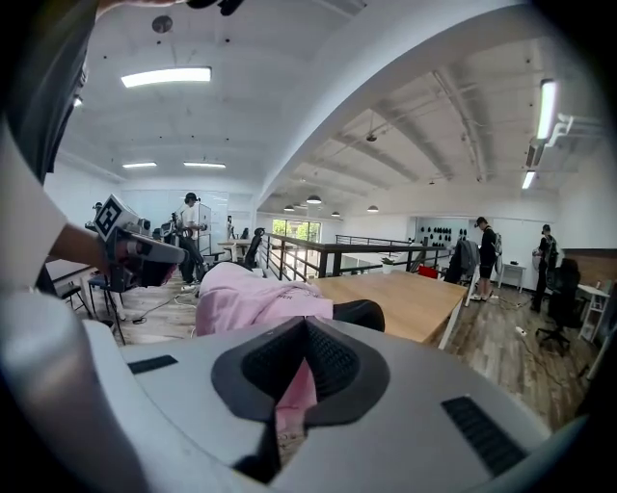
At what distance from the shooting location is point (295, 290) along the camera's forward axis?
199 mm

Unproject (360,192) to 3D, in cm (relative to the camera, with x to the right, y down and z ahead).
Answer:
(268.7, -273.1, 683.8)

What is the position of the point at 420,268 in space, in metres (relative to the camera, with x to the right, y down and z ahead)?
(1.594, 0.303, 1.727)

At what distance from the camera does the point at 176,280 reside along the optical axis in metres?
2.414

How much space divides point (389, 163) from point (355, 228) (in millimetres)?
3659

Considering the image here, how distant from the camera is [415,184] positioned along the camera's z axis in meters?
5.127

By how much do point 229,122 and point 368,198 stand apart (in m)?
6.574

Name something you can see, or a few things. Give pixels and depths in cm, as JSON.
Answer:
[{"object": "pink garment", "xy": [251, 296], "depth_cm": 16.0}]

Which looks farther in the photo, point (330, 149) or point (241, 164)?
point (241, 164)

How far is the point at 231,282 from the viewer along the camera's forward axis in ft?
0.658

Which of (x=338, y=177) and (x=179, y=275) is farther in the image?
(x=338, y=177)

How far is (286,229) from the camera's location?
6.587m

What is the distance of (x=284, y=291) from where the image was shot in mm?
184

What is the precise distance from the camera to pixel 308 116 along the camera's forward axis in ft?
4.949

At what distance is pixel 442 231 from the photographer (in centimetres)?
493.4

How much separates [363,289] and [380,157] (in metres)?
4.917

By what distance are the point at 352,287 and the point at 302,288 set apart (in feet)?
2.874

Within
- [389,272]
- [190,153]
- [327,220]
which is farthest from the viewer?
[327,220]
